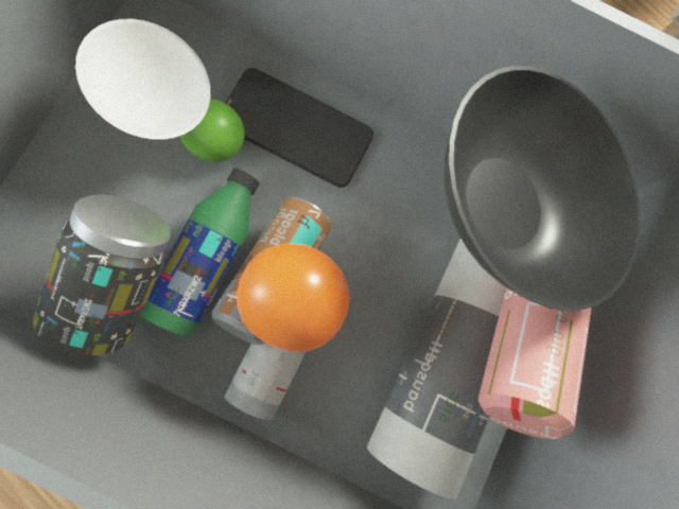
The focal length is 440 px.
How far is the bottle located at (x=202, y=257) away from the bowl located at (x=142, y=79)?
They're about 17.4 centimetres apart.
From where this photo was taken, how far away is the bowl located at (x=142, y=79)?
Somewhere near 40.3 centimetres.
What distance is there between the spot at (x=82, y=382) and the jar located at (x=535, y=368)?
About 34.1 centimetres apart.
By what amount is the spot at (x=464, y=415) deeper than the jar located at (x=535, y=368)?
7.8 centimetres farther.
